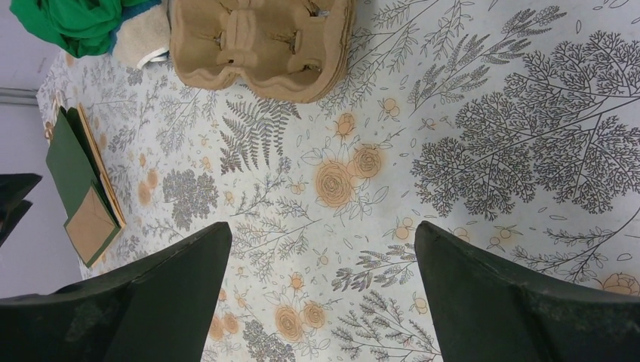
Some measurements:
The forward offset of the brown moulded-pulp cup carrier from the gripper's fingertips along the gripper's axis is twenty centimetres.
